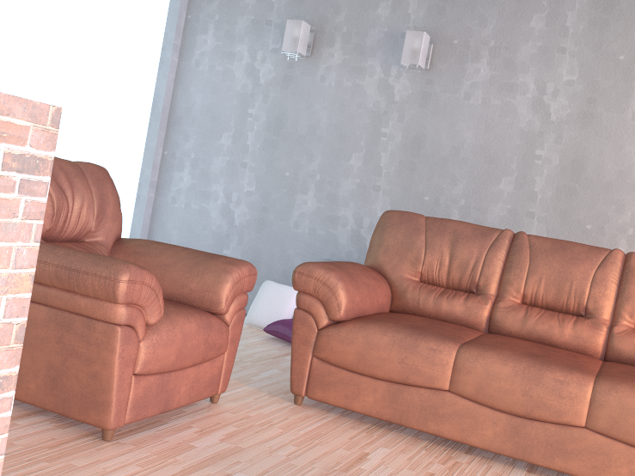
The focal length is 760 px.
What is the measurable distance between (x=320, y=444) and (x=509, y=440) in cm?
77

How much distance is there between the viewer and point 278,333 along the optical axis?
484cm

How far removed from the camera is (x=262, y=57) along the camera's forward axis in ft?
18.2

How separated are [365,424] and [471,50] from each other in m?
2.69

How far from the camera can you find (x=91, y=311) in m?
2.58

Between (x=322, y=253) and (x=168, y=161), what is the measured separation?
57.6 inches

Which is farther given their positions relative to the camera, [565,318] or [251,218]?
[251,218]

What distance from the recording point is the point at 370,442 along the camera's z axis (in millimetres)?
3138

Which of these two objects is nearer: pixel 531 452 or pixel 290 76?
pixel 531 452

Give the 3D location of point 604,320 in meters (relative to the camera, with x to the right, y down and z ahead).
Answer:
(1.36, 0.39, 3.56)

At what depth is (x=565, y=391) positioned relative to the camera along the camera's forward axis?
9.77ft

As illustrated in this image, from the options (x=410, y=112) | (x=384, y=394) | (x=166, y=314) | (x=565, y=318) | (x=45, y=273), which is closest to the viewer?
(x=45, y=273)

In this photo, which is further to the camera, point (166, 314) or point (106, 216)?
point (106, 216)

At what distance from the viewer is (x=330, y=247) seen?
209 inches

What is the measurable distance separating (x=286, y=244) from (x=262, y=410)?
7.34ft

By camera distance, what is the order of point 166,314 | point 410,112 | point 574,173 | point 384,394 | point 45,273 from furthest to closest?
point 410,112 → point 574,173 → point 384,394 → point 166,314 → point 45,273

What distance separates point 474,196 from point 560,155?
59 cm

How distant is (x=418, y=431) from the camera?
3.40m

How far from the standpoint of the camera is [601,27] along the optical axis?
181 inches

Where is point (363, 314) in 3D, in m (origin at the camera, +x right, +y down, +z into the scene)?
(0.22, 0.37, 3.63)

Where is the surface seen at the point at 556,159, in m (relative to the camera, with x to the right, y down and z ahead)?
(1.49, -0.49, 4.70)

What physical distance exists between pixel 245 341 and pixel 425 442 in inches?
67.5

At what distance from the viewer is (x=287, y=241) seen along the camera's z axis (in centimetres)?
545
